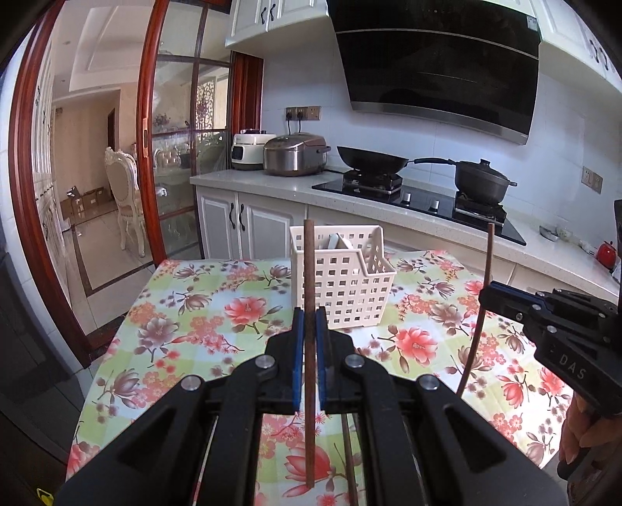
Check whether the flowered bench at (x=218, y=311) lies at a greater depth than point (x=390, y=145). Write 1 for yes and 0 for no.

0

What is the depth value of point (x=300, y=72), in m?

About 1.205 m.

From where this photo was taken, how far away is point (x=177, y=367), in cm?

It's about 27.8 cm away.

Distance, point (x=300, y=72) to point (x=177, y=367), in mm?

roughly 1625 mm

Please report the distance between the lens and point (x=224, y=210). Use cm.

Roughly 114.0 cm from the viewpoint.

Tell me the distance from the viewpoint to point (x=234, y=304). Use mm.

The camera is 418 mm from point (x=234, y=304).

